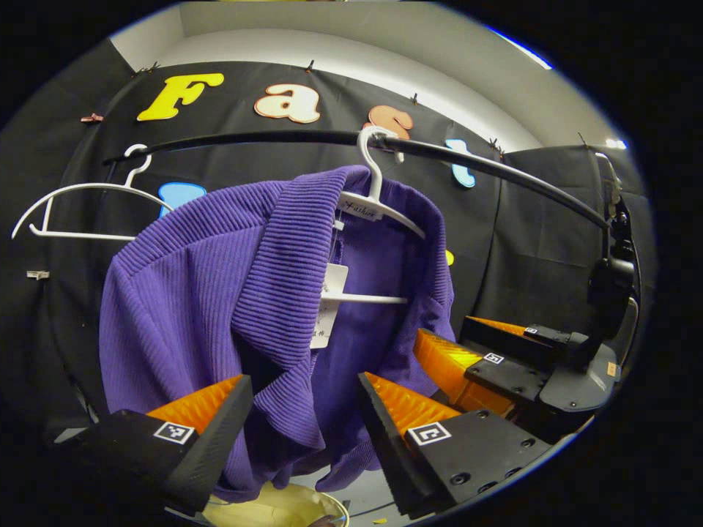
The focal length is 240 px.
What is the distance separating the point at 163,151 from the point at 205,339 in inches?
12.56

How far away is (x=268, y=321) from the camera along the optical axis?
0.133 m

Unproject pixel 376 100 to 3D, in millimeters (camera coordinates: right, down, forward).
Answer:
(149, -761, 750)

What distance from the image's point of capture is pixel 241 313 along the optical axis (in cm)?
13.3

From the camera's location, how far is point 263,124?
599mm

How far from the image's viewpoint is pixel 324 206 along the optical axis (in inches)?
6.07

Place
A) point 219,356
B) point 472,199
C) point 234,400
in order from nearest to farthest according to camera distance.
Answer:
1. point 234,400
2. point 219,356
3. point 472,199

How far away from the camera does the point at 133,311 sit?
93 mm

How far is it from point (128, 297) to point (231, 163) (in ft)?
2.103

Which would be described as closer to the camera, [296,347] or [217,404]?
[217,404]

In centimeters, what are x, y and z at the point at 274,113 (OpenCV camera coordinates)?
(-22.6, -58.2, 61.1)

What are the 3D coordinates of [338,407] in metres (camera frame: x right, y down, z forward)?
(-0.006, 0.191, 0.227)

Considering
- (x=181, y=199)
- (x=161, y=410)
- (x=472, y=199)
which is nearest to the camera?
(x=161, y=410)

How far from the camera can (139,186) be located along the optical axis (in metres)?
0.465

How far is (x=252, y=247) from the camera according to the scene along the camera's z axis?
0.144 meters

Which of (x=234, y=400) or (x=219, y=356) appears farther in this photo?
(x=219, y=356)

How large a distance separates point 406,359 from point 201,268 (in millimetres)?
209

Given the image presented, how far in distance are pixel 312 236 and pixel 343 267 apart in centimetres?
8.1

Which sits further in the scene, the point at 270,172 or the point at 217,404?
the point at 270,172

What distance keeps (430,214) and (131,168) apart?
869 millimetres

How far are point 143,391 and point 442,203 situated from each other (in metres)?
0.956

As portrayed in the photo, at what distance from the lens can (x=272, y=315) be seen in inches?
5.30

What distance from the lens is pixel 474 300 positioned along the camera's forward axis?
35.36 inches
